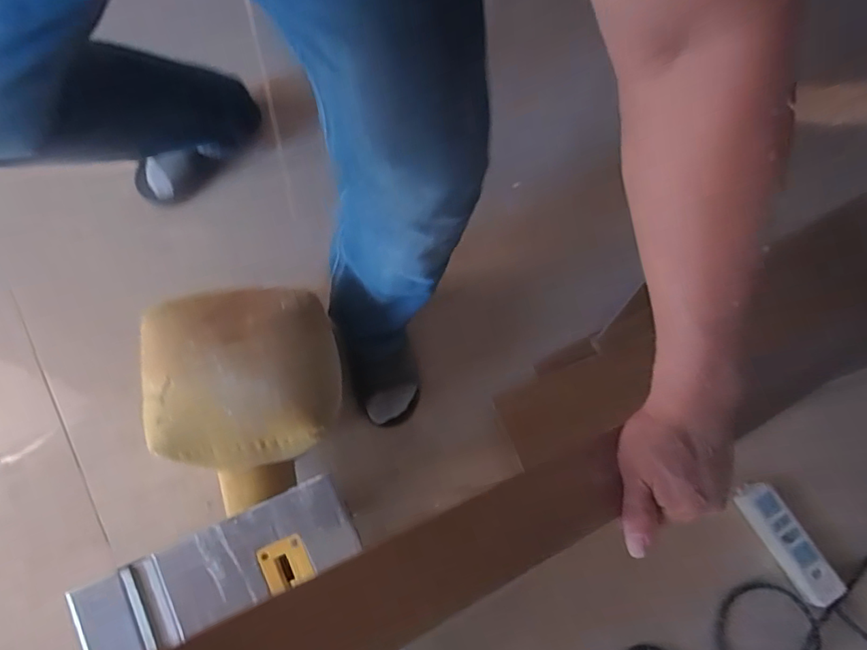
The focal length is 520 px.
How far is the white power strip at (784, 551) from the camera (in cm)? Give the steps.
Edges: (744, 485), (832, 604)
Actual size: about 24.1 cm
Apparent size = sqrt((832 - 744)^2 + (604 - 485)^2) = 148 px
Depth = focal length * actual size / apparent size = 520 * 24.1 / 148 = 84.7 cm
